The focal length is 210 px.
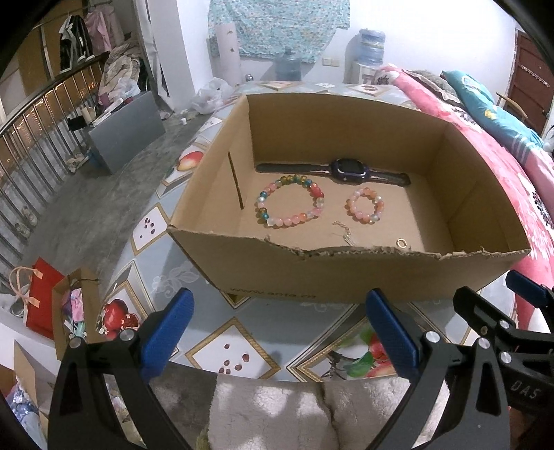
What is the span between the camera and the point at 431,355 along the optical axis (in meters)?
0.049

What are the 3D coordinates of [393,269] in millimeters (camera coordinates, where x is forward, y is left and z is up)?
(118, -73, -22)

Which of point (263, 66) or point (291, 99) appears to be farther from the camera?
point (263, 66)

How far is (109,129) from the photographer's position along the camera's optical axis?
0.949 metres

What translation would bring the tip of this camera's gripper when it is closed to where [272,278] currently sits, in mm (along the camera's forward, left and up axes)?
(21, 3, 2)

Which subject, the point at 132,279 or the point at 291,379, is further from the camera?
the point at 132,279

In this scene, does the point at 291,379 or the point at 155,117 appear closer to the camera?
the point at 291,379

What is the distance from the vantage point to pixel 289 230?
247mm

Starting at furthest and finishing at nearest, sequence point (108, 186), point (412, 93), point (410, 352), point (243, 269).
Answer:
point (108, 186) > point (412, 93) > point (243, 269) > point (410, 352)

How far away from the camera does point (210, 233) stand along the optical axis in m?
0.114

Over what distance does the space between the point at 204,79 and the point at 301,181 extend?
197.0 centimetres

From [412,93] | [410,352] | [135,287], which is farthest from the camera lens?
[412,93]

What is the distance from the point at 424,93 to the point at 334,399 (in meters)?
0.858

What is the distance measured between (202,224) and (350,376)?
189mm

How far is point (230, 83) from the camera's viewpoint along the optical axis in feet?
5.466

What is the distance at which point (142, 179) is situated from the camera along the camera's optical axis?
1.077 metres

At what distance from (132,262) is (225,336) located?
0.525ft

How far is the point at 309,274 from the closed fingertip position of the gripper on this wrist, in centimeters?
2.3

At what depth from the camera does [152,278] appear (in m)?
0.217

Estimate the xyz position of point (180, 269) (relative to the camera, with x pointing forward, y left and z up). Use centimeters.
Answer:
(22.4, 11.1, -4.2)

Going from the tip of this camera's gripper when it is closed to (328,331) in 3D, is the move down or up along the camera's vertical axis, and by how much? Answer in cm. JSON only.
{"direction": "down", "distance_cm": 5.8}

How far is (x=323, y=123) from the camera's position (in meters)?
0.263

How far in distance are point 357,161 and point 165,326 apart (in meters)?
0.316

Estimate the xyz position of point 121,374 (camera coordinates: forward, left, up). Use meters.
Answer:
(0.042, 0.049, -0.044)

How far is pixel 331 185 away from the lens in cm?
28.7

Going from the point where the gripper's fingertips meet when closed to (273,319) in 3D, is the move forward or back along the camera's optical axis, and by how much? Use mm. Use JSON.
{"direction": "forward", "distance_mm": 62}

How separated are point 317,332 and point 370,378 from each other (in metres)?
0.074
